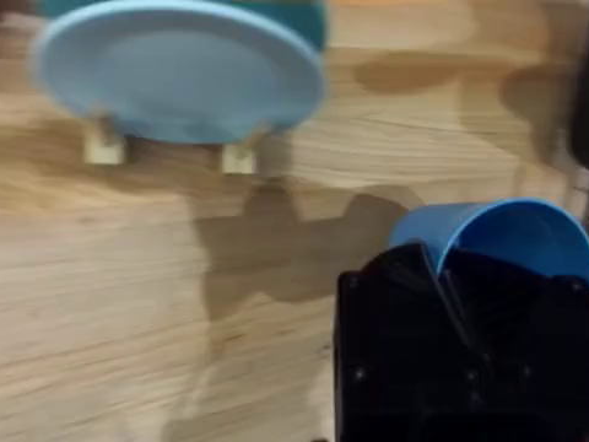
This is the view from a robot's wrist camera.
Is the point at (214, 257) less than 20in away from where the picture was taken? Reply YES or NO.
YES.
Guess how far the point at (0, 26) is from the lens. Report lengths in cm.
23.4cm.
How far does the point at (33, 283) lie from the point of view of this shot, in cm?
23.3cm.
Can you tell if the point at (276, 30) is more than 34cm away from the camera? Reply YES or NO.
NO.
